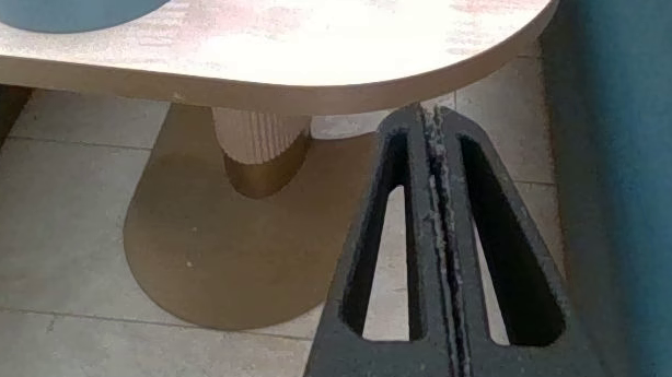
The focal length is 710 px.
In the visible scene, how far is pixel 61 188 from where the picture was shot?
3.836ft

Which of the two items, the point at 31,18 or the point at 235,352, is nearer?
the point at 31,18

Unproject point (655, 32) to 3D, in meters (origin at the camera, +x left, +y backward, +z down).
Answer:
(-0.350, -0.751, -0.172)

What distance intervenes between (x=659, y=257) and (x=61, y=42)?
0.494m

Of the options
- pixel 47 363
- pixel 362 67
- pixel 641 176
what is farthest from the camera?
pixel 47 363

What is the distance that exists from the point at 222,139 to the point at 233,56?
79.1 cm

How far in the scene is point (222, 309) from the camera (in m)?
1.043

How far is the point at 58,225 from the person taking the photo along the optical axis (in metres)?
1.127

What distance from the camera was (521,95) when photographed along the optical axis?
133.8 centimetres

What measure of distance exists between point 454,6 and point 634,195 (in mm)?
389

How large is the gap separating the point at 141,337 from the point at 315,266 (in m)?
0.268

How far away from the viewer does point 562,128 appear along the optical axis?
0.913 meters

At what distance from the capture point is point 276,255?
109.3cm

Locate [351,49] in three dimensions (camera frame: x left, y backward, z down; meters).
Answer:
(-0.007, -0.322, -0.064)

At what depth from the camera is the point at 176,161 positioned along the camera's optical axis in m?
1.215

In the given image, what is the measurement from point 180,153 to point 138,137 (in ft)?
0.263

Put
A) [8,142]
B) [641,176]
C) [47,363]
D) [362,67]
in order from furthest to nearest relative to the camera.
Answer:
1. [8,142]
2. [47,363]
3. [641,176]
4. [362,67]

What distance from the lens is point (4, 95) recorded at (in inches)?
46.64

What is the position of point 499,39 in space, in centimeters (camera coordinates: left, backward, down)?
(-7.6, -32.2, -6.9)

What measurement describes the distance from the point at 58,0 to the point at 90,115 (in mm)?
999

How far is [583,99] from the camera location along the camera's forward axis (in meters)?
0.781

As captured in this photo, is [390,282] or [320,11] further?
[390,282]

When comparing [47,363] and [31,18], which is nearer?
[31,18]
